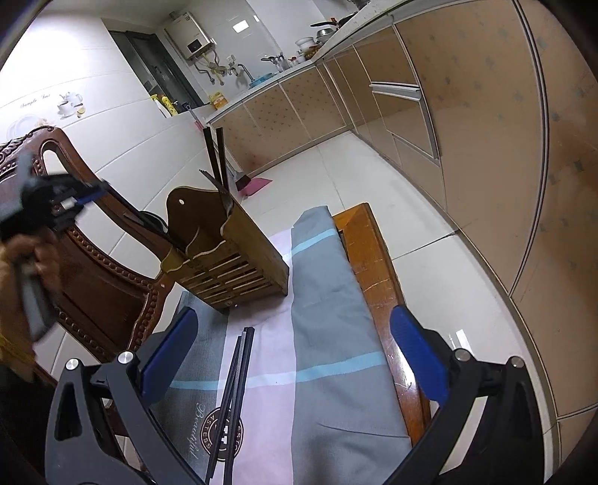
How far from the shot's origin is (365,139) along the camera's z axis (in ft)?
4.966

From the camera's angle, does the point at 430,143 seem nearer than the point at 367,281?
No

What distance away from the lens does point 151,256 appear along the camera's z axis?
0.870 meters

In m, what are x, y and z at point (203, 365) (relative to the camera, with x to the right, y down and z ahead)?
(-0.148, 0.197, 0.308)

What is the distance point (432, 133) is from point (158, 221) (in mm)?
712

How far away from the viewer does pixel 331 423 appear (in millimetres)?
160

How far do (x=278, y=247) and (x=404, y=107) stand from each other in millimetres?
620

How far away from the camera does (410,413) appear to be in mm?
141

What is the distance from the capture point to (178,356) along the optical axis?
81 millimetres

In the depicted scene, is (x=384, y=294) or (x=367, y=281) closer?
(x=384, y=294)

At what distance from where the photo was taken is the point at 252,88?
1.696 m

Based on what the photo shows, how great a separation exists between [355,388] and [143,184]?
1204mm

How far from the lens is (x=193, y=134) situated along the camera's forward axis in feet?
5.044

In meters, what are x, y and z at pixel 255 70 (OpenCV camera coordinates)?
(-0.432, -1.831, 1.922)

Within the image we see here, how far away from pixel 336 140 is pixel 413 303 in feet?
5.667

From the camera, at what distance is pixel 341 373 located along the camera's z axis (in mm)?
196
